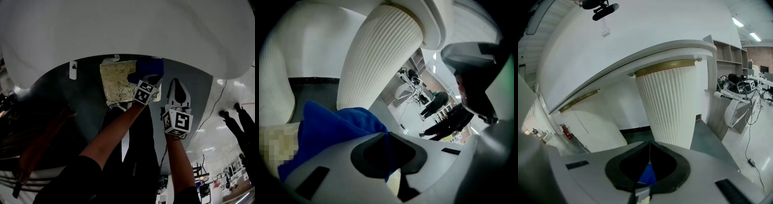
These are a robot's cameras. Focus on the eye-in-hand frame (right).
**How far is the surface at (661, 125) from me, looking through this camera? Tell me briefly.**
29.6 cm, roughly.

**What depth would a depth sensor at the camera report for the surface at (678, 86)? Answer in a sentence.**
It's roughly 20.1 cm from the lens.

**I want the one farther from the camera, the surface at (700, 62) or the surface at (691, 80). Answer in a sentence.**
The surface at (700, 62) is further.

